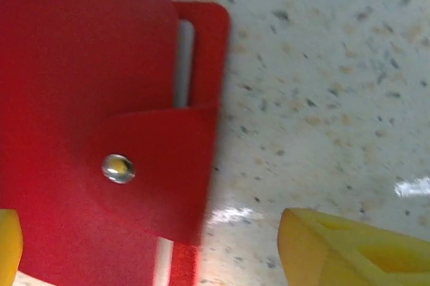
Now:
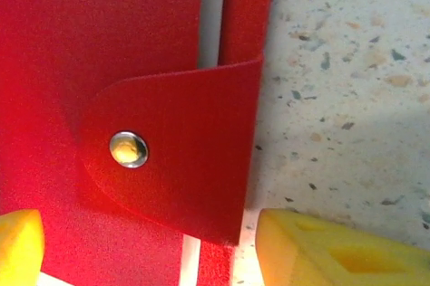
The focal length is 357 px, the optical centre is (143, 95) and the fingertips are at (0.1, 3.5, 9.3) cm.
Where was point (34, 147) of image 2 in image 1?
[37, 168]
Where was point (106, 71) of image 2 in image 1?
[103, 108]
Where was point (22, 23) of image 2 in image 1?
[35, 66]
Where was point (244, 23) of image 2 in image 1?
[205, 75]
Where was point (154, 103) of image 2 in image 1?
[140, 133]
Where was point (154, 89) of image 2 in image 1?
[140, 122]
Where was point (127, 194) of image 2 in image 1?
[115, 204]
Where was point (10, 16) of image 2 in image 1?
[25, 61]
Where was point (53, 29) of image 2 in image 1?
[61, 73]
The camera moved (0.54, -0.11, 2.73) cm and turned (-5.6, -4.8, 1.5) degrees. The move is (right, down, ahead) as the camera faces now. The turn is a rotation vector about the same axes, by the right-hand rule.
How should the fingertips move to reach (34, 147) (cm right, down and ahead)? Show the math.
In image 1: (37, 168)
Lens distortion: small
Corrected for the turn = (37, 168) rotated by (5.6, 4.8, -1.5) degrees = (72, 133)
Parallax in x = 72 - 34 = 38 px
Pixels from centre = 72 - 143 = -71 px
Depth = (focal length * move right - pixels from centre * move ahead) / parallax = (357 * 0.54 - (-71) * 2.73) / 38 = (192.78 - (-193.83)) / 38 = 386.61 / 38 = 10.2 cm
Right of the camera = (x - centre x) * depth / focal length = (34 - 143) * 10.2 / 357 = -3.1 cm
Down from the camera = (y - centre y) * depth / focal length = (147 - 95) * 10.2 / 357 = 1.5 cm
From the fingertips = (right, down, depth) - fingertips = (-3.1, 1.5, 10.2) - (0.1, 3.5, 9.3) = (-3.2, -2.0, 0.9) cm
Between the fingers? no
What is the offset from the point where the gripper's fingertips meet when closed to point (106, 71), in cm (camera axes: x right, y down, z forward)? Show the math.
In image 1: (103, 108)
Lens distortion: small
Corrected for the turn = (103, 108) rotated by (5.6, 4.8, -1.5) degrees = (133, 74)
Parallax in x = 133 - 106 = 27 px
Pixels from centre = 133 - 143 = -10 px
Depth = (focal length * move right - pixels from centre * move ahead) / parallax = (357 * 0.54 - (-10) * 2.73) / 27 = (192.78 - (-27.3)) / 27 = 220.08 / 27 = 8.2 cm
Right of the camera = (x - centre x) * depth / focal length = (106 - 143) * 8.2 / 357 = -0.8 cm
Down from the camera = (y - centre y) * depth / focal length = (71 - 95) * 8.2 / 357 = -0.6 cm
From the fingertips = (right, down, depth) - fingertips = (-0.8, -0.6, 8.2) - (0.1, 3.5, 9.3) = (-0.9, -4.1, -1.1) cm
Between the fingers? no
